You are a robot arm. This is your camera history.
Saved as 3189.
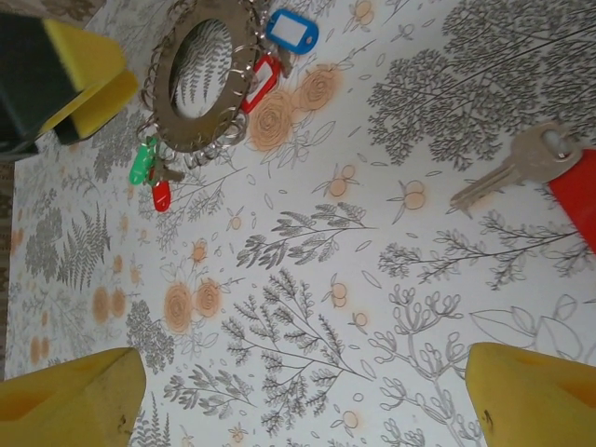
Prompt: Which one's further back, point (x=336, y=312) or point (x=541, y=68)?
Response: point (x=336, y=312)

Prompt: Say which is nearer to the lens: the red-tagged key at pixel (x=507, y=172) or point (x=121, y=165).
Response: red-tagged key at pixel (x=507, y=172)

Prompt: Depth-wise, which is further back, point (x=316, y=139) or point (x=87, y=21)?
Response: point (x=87, y=21)

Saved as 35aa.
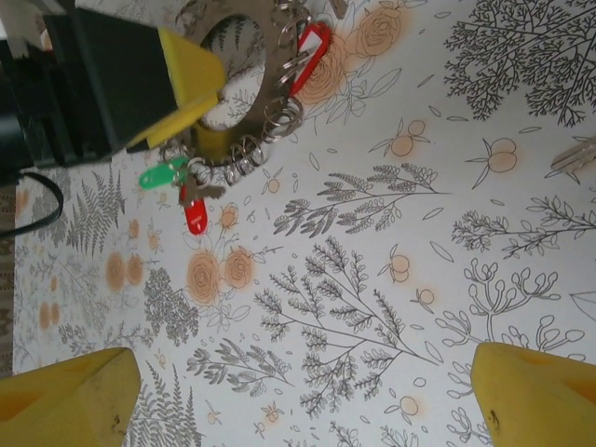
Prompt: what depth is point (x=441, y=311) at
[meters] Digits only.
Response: 0.171

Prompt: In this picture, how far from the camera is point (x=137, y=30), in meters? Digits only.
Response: 0.158

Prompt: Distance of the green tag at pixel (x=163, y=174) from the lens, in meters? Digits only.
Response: 0.303

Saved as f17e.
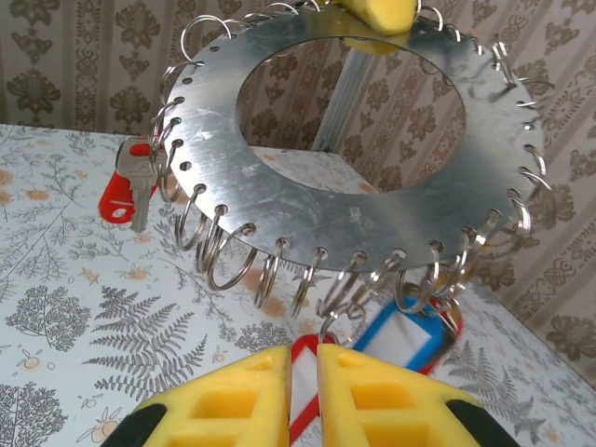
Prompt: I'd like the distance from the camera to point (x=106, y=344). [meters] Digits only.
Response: 0.305

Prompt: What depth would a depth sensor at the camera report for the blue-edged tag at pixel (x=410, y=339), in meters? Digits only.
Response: 0.122

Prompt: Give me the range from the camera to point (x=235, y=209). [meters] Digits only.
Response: 0.113

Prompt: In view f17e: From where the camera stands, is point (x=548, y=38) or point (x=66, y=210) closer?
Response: point (x=66, y=210)

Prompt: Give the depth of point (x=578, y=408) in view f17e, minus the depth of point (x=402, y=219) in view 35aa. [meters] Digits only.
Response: 0.256

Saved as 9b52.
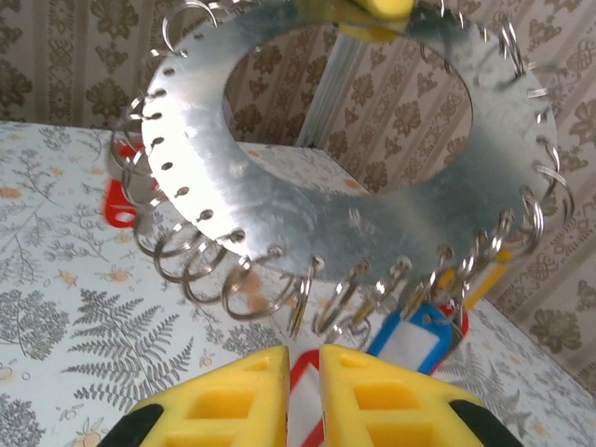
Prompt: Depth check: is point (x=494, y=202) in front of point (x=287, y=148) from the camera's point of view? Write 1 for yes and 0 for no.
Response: 1

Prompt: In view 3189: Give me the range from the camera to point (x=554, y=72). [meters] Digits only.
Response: 0.152

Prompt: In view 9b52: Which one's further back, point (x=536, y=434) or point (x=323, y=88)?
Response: point (x=323, y=88)

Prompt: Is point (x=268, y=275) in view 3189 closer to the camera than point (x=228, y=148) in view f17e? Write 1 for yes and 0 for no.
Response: 0

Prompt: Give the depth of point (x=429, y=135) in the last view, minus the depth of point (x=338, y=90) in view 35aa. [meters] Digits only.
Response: 0.475

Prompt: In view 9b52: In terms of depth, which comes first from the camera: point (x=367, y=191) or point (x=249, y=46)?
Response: point (x=249, y=46)

